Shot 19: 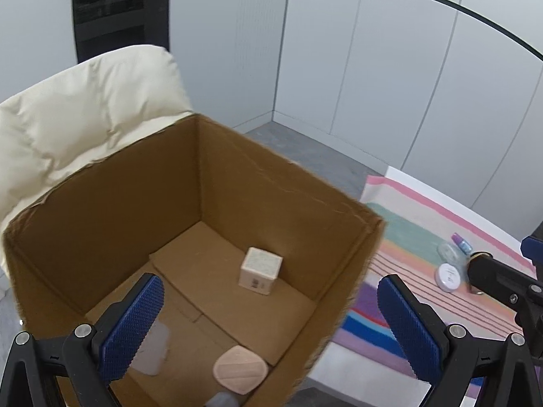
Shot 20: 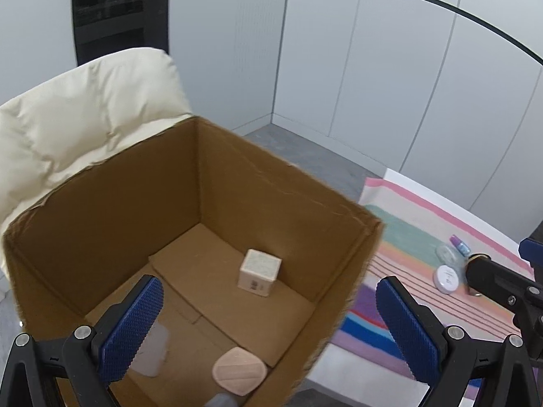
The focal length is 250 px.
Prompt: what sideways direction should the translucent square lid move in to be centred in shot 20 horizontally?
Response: Right.

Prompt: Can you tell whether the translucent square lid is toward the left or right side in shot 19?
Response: Left.

